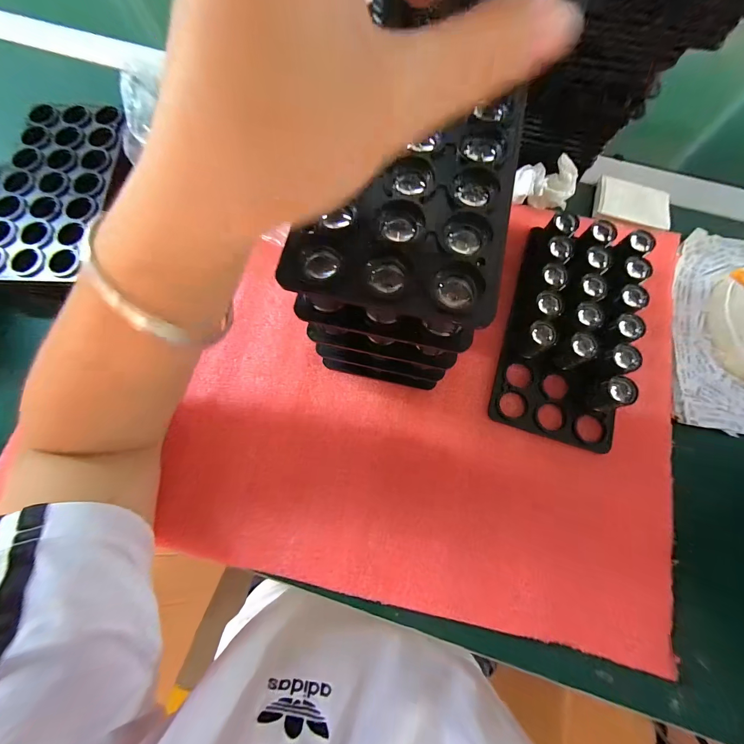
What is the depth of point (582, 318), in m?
0.246
